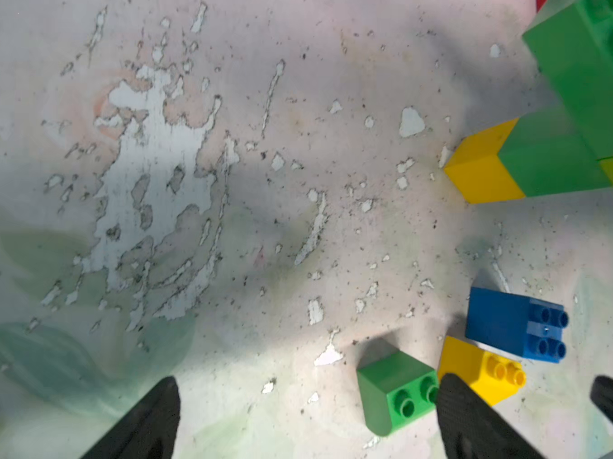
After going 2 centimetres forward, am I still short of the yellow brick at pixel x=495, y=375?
Yes.

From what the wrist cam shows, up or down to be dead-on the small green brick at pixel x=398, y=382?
down

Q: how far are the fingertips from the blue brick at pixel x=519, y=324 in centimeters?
14.0

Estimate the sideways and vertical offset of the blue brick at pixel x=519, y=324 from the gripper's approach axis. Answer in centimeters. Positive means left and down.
[-11.8, 4.3]

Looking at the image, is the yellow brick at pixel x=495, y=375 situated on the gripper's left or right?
right

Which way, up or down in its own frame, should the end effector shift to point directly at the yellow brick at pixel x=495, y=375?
down

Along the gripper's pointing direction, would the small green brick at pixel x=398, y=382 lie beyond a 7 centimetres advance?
No.

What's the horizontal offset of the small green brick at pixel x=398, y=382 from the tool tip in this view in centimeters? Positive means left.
-4.5

